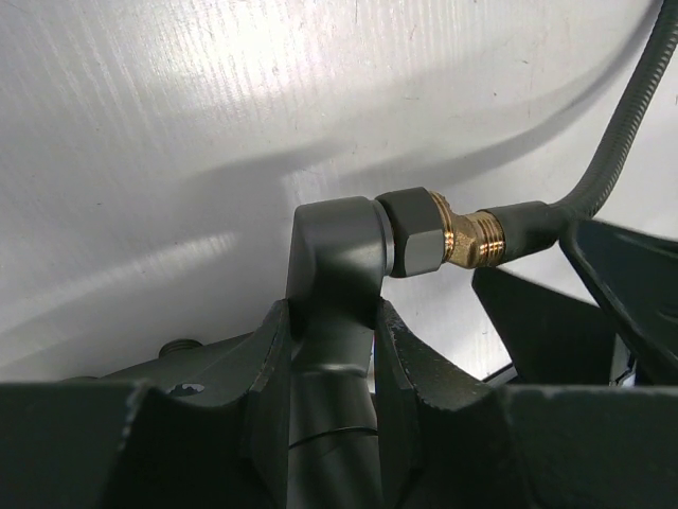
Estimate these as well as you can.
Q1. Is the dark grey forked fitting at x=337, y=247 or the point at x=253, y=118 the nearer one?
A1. That would be the dark grey forked fitting at x=337, y=247.

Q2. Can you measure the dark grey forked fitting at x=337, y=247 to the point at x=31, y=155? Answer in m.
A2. I'd say 0.104 m.

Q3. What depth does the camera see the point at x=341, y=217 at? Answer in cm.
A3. Around 12.3 cm.

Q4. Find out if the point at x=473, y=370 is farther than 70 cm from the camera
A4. no

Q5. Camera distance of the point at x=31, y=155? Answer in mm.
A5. Around 132 mm.

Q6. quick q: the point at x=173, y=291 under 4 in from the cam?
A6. no

